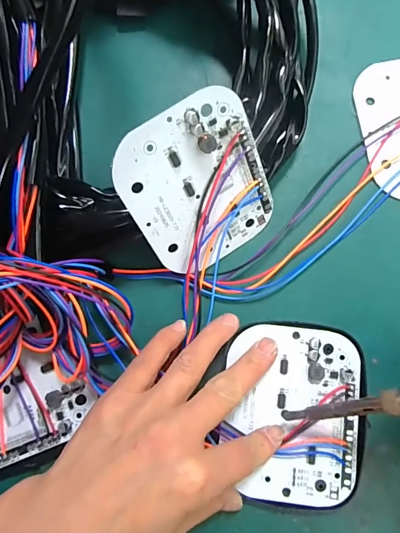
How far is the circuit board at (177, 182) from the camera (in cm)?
23.1
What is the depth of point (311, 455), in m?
0.243
